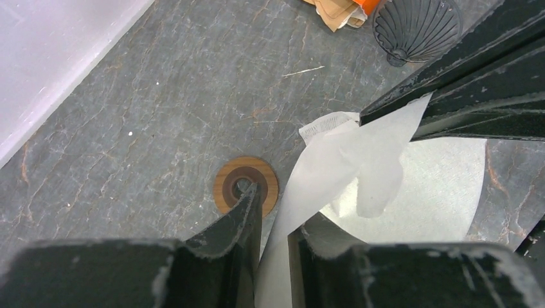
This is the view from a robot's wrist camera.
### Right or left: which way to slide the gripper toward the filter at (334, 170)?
right

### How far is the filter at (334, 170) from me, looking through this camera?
10.7 cm

